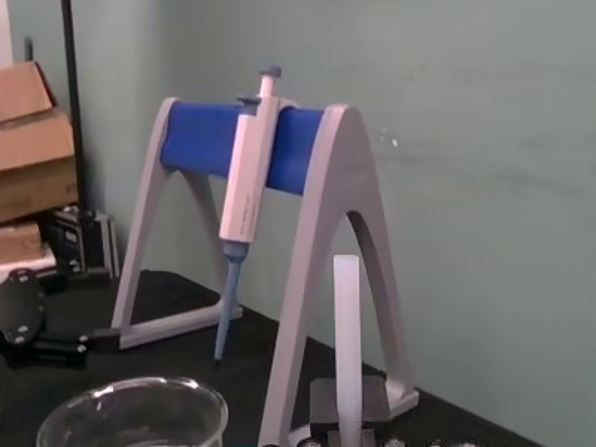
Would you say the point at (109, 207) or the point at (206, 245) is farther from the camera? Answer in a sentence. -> Between the point at (109, 207) and the point at (206, 245), the more distant from the lens is the point at (109, 207).
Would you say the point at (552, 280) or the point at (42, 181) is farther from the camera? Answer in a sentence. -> Between the point at (552, 280) and the point at (42, 181), the more distant from the lens is the point at (42, 181).
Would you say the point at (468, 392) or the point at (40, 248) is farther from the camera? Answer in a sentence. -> Between the point at (468, 392) and the point at (40, 248), the more distant from the lens is the point at (40, 248).
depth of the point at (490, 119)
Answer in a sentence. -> The point at (490, 119) is at a depth of 2.4 feet.
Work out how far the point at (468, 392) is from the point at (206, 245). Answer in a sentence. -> Taking depth into account, the point at (468, 392) and the point at (206, 245) are 2.5 feet apart.
